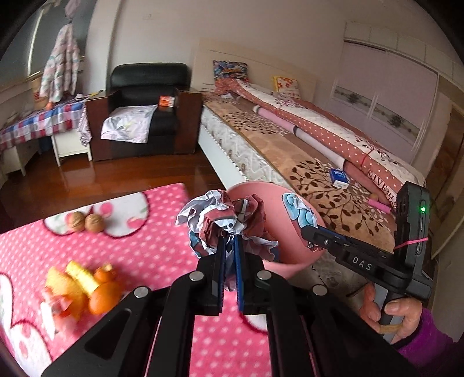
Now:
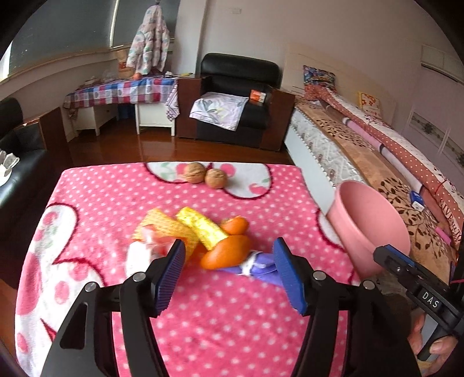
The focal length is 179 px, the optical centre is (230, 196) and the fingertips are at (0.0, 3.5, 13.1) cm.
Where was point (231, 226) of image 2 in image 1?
[99, 275]
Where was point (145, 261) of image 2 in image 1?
[51, 318]
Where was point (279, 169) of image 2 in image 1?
[157, 193]
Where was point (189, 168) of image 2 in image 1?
[72, 218]
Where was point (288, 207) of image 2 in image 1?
[165, 235]
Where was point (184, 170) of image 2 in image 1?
[69, 221]
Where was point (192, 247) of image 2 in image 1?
[79, 298]
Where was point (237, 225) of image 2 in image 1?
[102, 275]
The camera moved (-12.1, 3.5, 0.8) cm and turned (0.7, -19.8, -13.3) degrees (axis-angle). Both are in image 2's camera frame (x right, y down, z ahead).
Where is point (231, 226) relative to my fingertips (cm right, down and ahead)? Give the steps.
Match in image 1: (99, 275)
Lens distortion: too large to triangulate
Depth ≈ 20.3 cm
Right of the camera = (x - centre x) * depth / focal length = (231 - 230) * 20.3 / 179 = 0.1 cm
Down from the camera = (y - centre y) * depth / focal length = (226 - 196) * 20.3 / 179 = 3.4 cm
From the fingertips = (right, down, depth) - fingertips = (0.1, 3.4, 20.3) - (0.0, 3.5, 13.1) = (0.1, -0.1, 7.2) cm
Between the fingers? no
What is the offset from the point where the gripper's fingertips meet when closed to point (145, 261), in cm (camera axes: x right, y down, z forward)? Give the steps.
Match in image 1: (51, 318)
Lens distortion: too large to triangulate
Depth ≈ 14.9 cm
Right of the camera ≈ -8.1 cm
Down from the camera ≈ 6.2 cm
From the fingertips = (right, down, depth) - fingertips = (-8.1, 6.2, 14.9) - (0.0, 3.5, 13.1) = (-8.1, 2.7, 1.8) cm
Between the fingers? no
